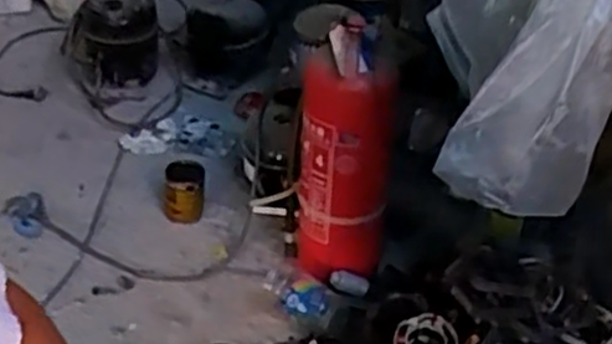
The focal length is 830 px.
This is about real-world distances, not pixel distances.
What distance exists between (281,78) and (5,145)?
54.8 cm

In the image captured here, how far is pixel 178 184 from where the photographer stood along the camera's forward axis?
1336 mm

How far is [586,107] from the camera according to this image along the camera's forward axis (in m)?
0.694

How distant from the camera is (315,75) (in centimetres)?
112.5

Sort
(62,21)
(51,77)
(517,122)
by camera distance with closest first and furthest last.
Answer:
1. (517,122)
2. (51,77)
3. (62,21)

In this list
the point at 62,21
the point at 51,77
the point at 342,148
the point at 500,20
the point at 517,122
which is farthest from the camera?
the point at 62,21

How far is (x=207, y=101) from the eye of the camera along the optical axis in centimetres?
168.4

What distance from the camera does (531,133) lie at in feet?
2.269

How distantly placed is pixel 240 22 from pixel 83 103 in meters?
0.342

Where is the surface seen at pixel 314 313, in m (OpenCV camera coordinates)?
(0.012, 0.198, 1.162)

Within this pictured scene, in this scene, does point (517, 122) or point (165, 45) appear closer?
point (517, 122)

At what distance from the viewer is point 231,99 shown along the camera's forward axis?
163.3cm

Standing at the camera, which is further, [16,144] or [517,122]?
[16,144]

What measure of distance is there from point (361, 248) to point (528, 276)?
252mm

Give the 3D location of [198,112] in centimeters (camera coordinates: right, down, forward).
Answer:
(-21.2, -11.7, 164.6)

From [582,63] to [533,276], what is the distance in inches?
16.87

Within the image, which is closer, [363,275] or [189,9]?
[363,275]

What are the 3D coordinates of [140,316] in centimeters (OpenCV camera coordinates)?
(-23.6, 20.7, 120.2)

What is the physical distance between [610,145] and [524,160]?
0.767 meters

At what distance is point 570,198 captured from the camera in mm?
750

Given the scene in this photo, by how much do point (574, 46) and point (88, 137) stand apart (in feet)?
3.476

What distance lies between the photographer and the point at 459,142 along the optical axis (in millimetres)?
721

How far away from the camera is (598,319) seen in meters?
1.039
